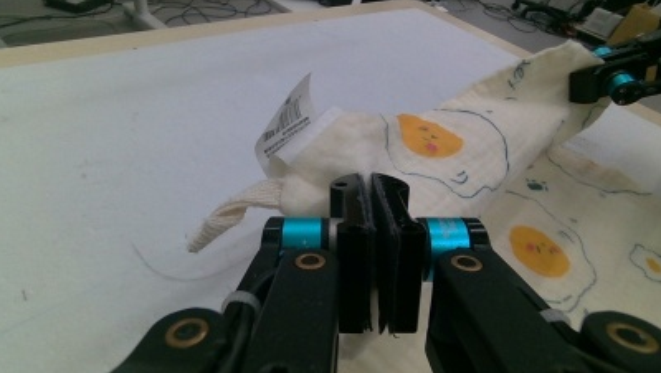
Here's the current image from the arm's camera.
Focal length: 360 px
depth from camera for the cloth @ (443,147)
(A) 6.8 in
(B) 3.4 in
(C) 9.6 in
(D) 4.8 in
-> A
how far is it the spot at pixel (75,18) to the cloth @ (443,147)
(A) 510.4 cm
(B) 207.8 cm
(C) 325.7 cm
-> B
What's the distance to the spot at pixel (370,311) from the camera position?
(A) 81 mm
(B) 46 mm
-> A
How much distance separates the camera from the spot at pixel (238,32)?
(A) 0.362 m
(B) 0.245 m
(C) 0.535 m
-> A
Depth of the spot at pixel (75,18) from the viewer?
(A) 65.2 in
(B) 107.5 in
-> A
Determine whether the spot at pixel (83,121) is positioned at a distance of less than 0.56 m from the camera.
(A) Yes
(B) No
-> A
